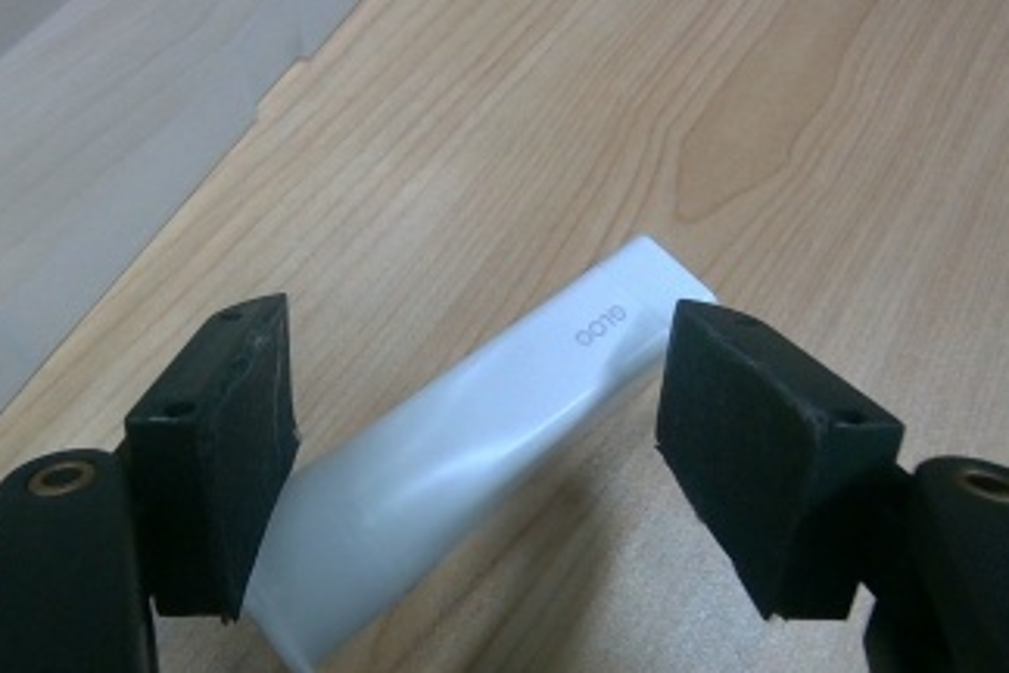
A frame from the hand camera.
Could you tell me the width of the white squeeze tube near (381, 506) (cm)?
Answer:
2.0 centimetres
